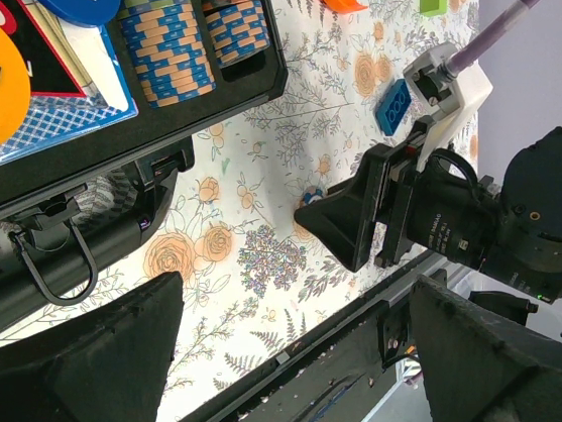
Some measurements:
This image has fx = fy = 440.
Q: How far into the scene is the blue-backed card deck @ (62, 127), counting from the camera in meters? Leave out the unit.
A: 0.174
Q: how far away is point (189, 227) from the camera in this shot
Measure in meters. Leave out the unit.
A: 0.299
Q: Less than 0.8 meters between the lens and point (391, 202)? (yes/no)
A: Yes
